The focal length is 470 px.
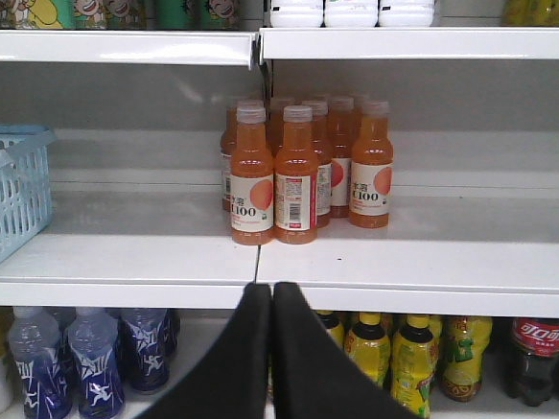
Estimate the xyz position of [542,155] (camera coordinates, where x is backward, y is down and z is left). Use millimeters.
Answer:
(-870, -97, -473)

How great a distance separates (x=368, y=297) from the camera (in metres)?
0.59

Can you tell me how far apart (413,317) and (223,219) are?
0.33 metres

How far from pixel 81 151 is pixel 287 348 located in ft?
2.94

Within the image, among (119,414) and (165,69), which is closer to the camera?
(119,414)

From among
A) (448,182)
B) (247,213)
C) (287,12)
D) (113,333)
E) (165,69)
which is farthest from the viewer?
(448,182)

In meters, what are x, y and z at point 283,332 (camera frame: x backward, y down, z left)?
(-0.093, 0.024, -0.001)

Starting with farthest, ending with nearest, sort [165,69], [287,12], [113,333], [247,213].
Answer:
1. [165,69]
2. [113,333]
3. [247,213]
4. [287,12]

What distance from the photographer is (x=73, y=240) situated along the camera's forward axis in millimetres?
700

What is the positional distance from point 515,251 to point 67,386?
0.71 m

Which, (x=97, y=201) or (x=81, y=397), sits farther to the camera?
(x=97, y=201)

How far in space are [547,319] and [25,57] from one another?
79.9cm

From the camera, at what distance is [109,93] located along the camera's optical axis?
852mm

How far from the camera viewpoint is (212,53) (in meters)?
0.48

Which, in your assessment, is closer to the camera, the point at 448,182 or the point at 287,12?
the point at 287,12

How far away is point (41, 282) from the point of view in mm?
591

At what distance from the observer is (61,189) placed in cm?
90.2

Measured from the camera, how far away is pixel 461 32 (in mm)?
467

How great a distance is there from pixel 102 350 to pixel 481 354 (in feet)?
1.96

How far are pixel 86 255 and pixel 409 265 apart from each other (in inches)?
17.35

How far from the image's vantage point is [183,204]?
83.8cm

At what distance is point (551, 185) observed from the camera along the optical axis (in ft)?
2.90

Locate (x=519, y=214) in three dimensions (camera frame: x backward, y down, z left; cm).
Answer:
(-81.5, 0.8, -40.4)
